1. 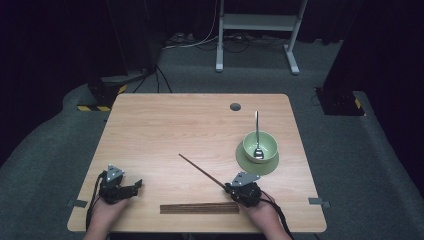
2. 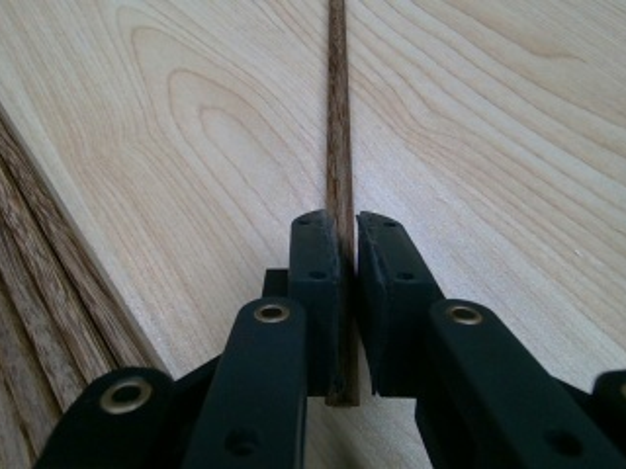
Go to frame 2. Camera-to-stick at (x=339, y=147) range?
~5.3 in.
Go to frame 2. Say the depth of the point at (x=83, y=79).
~5.7 in.
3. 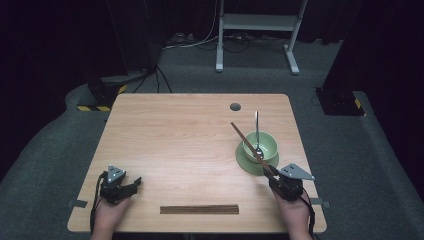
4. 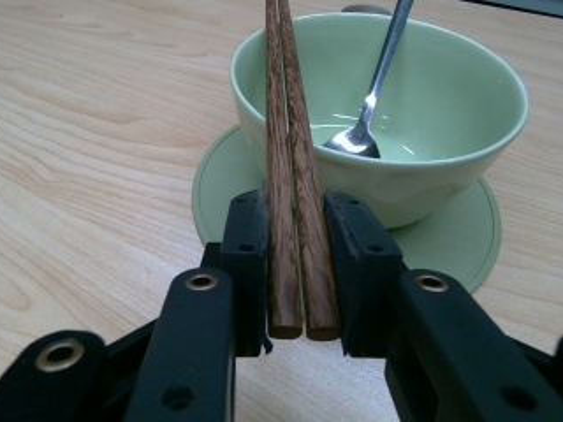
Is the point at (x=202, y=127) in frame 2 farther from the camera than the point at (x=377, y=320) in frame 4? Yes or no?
Yes.
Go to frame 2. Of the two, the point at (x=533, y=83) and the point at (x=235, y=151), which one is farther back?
The point at (x=533, y=83).
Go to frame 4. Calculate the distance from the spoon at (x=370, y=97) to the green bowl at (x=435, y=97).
~1.4 in.
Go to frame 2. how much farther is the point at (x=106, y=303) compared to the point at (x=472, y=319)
~1.4 in.
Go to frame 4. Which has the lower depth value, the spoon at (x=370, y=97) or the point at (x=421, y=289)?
The point at (x=421, y=289).
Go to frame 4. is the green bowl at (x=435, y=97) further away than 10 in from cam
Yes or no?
No.
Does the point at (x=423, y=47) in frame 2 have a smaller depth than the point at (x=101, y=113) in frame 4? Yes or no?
Yes.
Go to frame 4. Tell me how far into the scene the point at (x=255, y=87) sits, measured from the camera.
~7.2 in.
